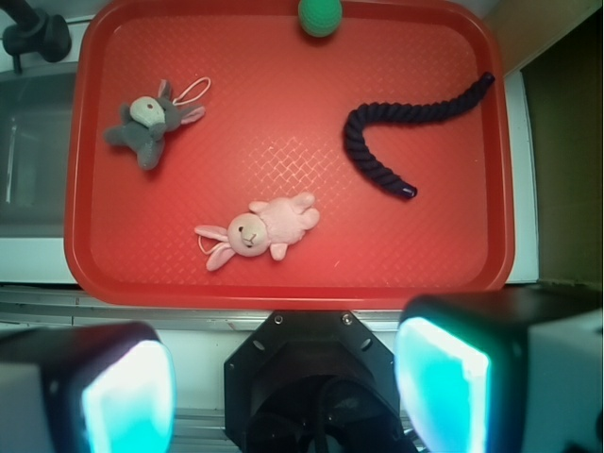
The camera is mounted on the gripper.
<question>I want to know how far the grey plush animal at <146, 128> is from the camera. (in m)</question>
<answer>0.256 m</answer>
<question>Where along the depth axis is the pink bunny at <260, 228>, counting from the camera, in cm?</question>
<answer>25.3 cm</answer>
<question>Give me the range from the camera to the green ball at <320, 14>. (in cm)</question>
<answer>26.9 cm</answer>
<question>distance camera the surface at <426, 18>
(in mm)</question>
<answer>298 mm</answer>
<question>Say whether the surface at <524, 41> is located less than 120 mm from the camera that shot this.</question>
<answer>nope</answer>
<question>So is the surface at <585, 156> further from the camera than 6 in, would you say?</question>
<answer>yep</answer>
